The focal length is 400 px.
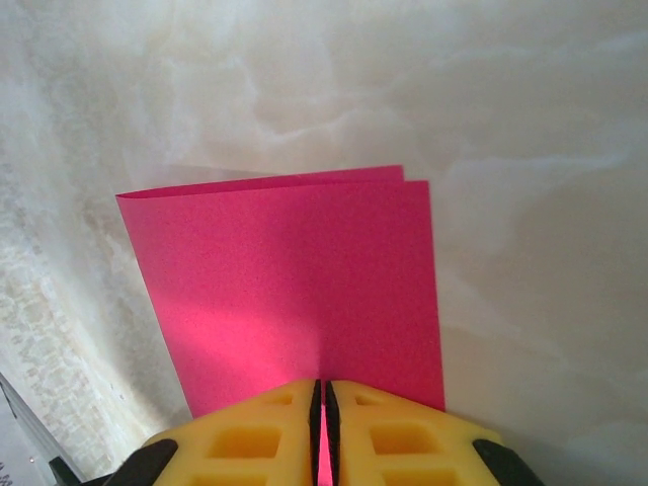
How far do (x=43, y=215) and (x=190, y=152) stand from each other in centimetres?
13.6

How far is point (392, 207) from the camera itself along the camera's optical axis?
0.066 meters

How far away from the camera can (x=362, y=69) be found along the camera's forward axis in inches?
2.43

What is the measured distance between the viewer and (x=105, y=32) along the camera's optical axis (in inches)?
4.04

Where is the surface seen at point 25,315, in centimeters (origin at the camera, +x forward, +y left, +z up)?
(29.3, 22.2, -5.1)

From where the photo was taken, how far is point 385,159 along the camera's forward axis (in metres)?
0.064

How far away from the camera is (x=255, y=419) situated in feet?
0.230

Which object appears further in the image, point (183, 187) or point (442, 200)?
point (183, 187)

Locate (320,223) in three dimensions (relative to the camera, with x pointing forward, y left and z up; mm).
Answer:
(76, 1, 5)

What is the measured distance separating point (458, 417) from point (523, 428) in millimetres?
11

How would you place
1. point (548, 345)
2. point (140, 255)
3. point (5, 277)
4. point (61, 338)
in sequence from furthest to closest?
point (5, 277) > point (61, 338) > point (140, 255) > point (548, 345)

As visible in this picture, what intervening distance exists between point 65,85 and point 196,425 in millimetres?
119

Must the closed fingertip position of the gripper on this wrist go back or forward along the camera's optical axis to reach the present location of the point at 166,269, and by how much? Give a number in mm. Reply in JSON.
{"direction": "forward", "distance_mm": 25}

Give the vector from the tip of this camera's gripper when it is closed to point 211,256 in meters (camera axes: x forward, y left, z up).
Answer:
(0.008, 0.029, 0.033)

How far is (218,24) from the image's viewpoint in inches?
3.04

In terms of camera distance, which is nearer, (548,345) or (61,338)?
(548,345)

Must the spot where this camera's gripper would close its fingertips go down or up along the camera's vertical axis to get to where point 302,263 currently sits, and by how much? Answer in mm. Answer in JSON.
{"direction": "up", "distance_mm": 32}

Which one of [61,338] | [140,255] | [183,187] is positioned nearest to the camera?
[183,187]

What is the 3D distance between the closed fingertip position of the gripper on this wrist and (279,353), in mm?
16

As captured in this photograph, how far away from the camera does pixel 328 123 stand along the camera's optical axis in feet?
0.227

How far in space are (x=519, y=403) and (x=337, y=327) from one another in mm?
36

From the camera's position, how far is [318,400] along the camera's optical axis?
84 millimetres

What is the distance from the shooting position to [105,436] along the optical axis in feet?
0.845

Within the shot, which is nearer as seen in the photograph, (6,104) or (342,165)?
(342,165)

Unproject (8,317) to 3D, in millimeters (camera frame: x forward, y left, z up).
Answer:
(342, 274, -61)

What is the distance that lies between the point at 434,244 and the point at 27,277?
0.277 m

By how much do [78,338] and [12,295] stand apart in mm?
126
